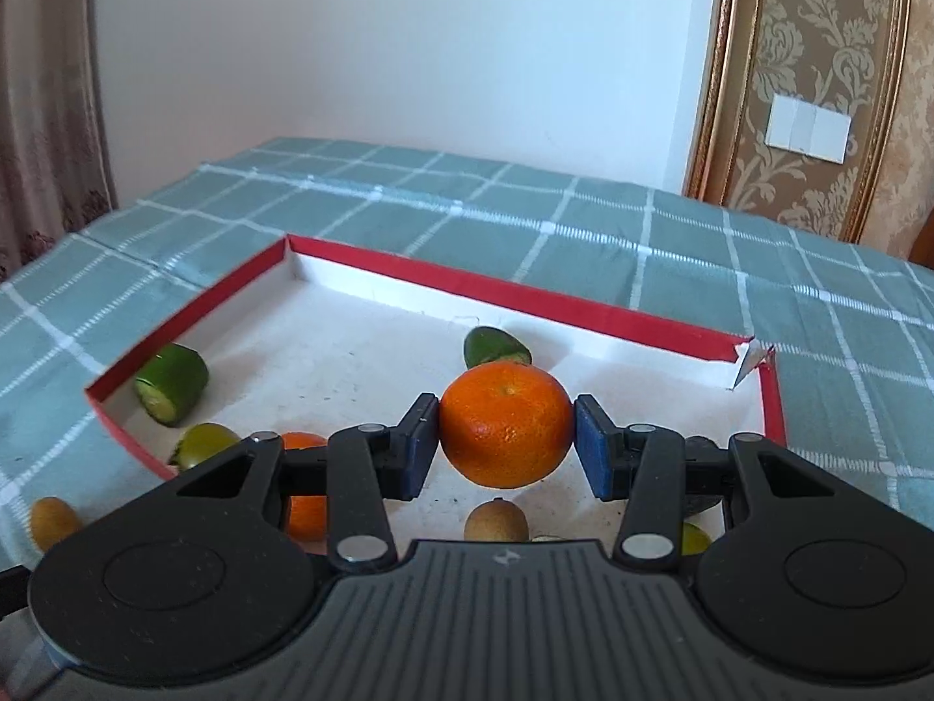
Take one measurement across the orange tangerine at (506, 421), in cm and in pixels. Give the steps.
Real size ≈ 3.6 cm
Edges: (506, 360), (506, 489)
Size in pixels = 489 − 360 = 129 px
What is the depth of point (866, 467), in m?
0.21
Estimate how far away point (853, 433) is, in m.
0.23
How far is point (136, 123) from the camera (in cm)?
76.0
